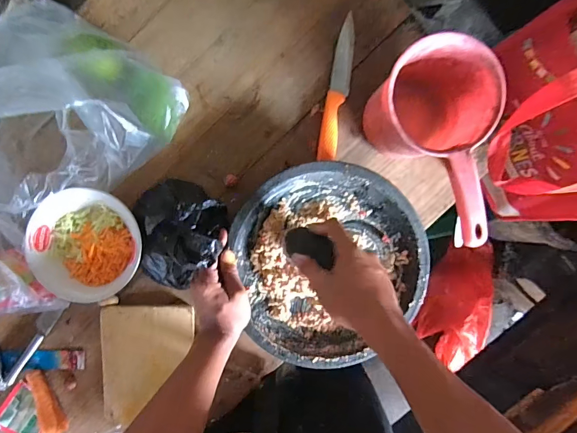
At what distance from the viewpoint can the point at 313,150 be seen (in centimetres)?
58.9

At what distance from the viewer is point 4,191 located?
17.97 inches

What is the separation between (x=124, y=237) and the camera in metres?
0.503

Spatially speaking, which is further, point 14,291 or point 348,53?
point 348,53

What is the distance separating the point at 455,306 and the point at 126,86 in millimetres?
1329

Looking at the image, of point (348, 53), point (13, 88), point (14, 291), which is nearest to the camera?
point (13, 88)

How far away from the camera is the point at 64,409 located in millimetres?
506

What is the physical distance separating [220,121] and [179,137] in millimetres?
67

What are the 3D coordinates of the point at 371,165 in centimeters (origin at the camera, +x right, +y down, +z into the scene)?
(12.2, -7.6, 61.4)

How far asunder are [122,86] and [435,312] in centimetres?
134.4

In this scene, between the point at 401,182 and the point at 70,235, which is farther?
the point at 401,182

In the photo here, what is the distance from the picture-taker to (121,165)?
457 mm

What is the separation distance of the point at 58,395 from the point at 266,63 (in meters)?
0.604

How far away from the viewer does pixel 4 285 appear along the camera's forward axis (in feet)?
1.522

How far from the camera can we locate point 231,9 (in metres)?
0.566

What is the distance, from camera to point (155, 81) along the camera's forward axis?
47.2 cm

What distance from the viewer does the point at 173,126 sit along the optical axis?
1.659 feet

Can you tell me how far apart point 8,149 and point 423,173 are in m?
0.620

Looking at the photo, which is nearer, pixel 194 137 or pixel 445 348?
pixel 194 137

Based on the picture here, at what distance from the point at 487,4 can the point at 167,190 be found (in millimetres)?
1477

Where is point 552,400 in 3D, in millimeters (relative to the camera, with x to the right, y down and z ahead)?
(501, 361, 768)

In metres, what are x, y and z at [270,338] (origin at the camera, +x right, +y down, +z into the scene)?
(-0.029, 0.180, 0.529)

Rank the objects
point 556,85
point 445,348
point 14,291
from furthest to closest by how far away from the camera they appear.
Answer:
point 445,348 → point 556,85 → point 14,291
